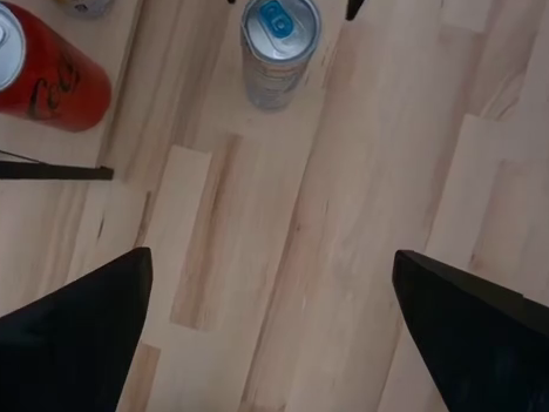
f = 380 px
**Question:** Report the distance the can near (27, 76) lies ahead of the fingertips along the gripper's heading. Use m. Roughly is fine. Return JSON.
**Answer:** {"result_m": 0.13}

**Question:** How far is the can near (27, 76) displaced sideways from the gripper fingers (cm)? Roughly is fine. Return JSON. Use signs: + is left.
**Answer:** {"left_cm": 14}

